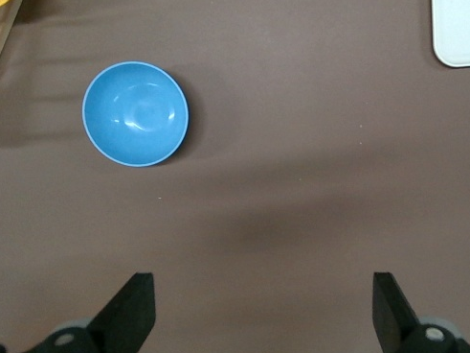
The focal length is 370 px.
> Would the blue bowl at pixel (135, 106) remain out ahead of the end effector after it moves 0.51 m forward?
no
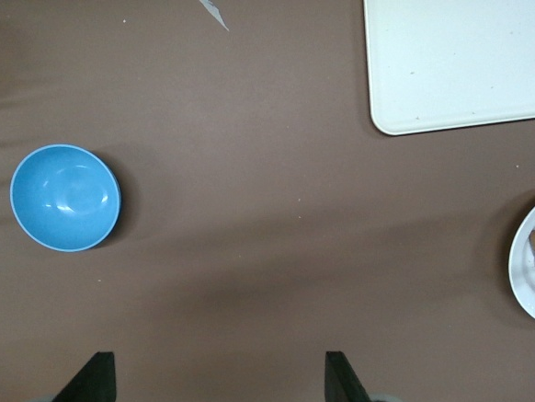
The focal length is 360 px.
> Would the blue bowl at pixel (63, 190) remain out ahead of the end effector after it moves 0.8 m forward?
no
